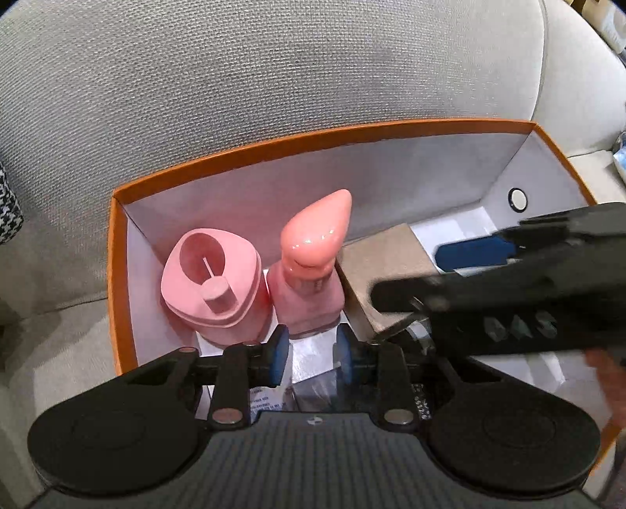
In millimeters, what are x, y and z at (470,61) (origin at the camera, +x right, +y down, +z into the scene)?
(139, -178, 186)

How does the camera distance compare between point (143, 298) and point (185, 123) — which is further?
point (185, 123)

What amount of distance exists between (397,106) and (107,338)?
299 millimetres

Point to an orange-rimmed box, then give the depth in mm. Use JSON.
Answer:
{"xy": [313, 138], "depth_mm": 132}

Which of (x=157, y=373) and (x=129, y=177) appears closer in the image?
(x=157, y=373)

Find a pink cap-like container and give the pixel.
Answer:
(213, 284)

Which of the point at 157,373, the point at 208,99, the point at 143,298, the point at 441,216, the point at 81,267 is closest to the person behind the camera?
the point at 157,373

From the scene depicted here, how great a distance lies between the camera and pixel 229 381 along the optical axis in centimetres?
7.4

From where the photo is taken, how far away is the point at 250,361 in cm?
9.4

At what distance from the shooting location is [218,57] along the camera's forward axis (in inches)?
5.21

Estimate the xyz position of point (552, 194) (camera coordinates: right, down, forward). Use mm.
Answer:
(183, -51, 163)

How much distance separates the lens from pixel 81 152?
0.423 ft

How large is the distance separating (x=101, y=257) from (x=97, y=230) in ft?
0.088

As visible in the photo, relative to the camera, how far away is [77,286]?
18.7cm

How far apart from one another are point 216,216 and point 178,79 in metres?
0.088

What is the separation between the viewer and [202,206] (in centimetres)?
14.4

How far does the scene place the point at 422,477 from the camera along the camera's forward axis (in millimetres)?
40

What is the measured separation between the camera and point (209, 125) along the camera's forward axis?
0.524 feet

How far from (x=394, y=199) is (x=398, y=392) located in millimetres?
162
